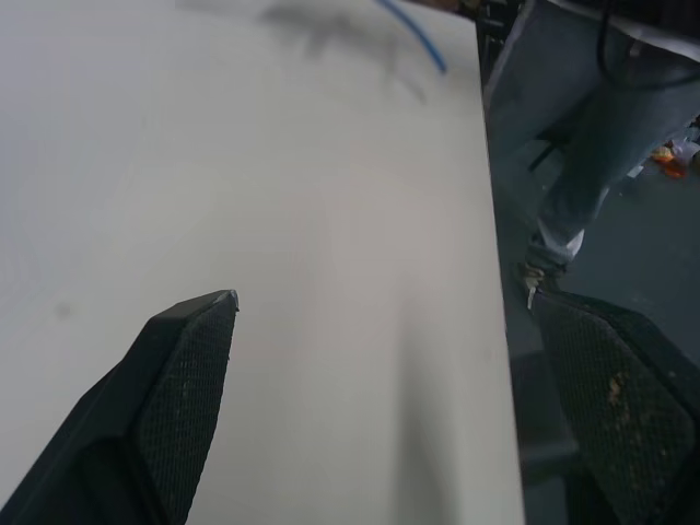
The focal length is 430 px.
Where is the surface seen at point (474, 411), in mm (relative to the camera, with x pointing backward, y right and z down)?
(-162, 47, 56)

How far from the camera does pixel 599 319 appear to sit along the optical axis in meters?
0.08

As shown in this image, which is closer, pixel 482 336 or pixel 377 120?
pixel 482 336

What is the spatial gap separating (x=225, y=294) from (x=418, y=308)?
0.11m

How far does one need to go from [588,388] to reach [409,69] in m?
0.34

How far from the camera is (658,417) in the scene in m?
0.06

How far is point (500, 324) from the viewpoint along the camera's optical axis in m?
0.20

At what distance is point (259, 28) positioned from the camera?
0.35 metres

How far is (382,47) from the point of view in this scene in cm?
37.6

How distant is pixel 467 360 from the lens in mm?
177

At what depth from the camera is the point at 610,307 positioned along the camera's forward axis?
8.0 centimetres

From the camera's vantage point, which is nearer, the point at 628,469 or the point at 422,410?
the point at 628,469

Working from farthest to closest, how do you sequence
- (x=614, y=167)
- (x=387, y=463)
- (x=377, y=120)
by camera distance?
1. (x=614, y=167)
2. (x=377, y=120)
3. (x=387, y=463)

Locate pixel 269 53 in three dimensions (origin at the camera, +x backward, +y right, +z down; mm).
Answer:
(-330, -62, -163)

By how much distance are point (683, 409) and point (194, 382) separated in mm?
74

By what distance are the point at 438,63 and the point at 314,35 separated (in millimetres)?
110

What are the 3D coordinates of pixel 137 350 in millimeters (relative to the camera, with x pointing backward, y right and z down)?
(-69, -34, 14)

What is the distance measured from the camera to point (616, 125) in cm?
85.2

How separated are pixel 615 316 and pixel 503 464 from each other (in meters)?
0.10

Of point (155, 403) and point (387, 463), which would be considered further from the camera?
point (387, 463)

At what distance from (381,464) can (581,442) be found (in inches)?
2.95

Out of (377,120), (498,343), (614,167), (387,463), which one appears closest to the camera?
(387,463)

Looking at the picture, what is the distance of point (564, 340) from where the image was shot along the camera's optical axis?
8.7 centimetres
